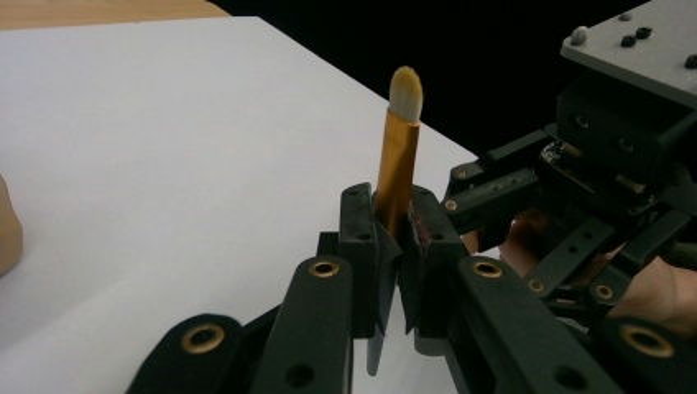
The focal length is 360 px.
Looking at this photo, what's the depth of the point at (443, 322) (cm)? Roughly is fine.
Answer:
8 centimeters
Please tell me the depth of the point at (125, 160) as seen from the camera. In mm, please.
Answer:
254 millimeters
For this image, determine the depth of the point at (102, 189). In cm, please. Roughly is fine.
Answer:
23 centimeters
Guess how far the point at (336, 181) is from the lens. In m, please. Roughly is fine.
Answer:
0.32 meters
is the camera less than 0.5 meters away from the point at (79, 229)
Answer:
yes
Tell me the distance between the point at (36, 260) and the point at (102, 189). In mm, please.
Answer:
59 millimeters
